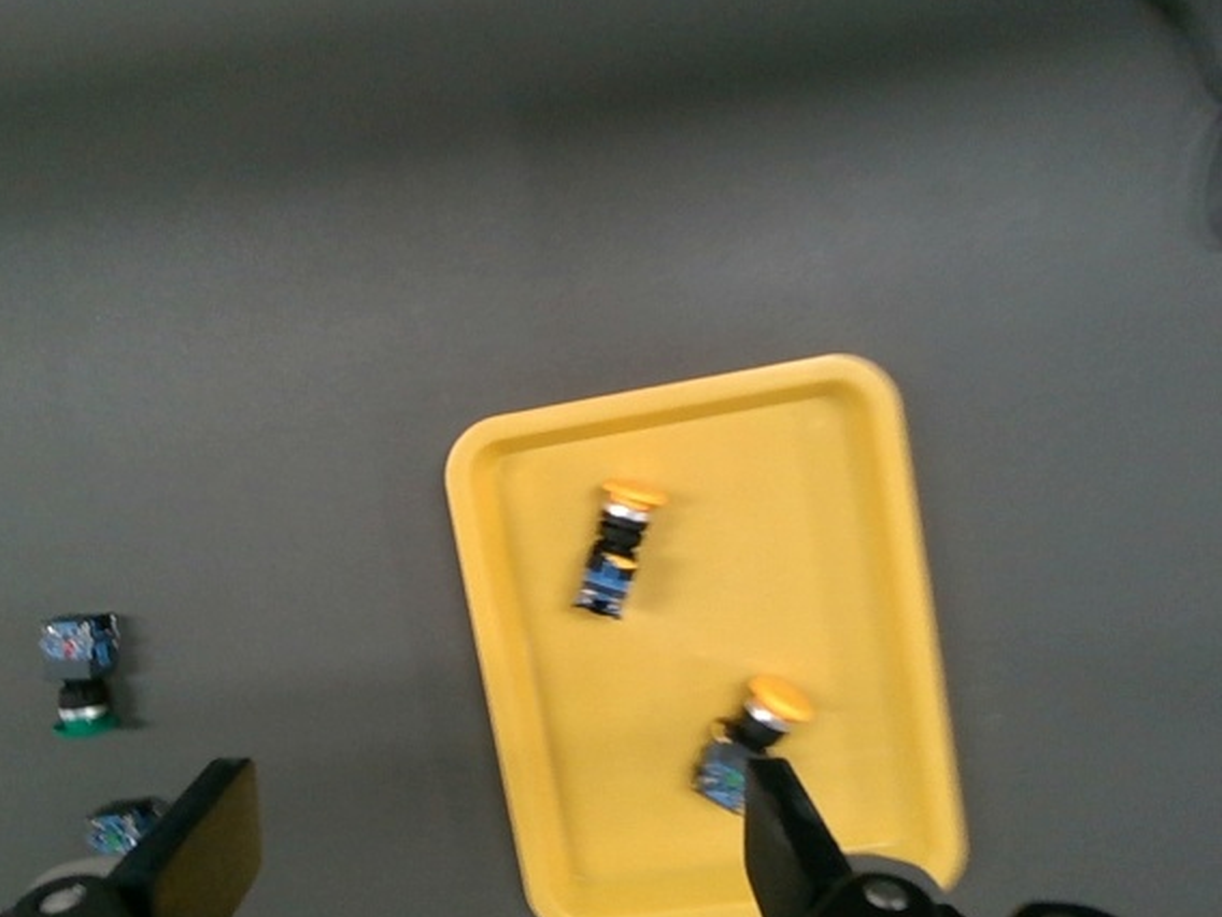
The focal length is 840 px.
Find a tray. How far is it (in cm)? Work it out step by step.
Pixel: (779, 560)
Endpoints: (486, 694), (933, 612)
Span in pixels = sqrt((933 - 486)^2 + (694 - 612)^2) = 454 px
Physical span: about 27.1 cm
Depth = focal length * physical span / span in pixels = 840 * 27.1 / 454 = 50.1 cm
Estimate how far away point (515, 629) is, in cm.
52.6
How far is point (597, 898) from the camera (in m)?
0.534
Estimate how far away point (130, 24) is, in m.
0.526
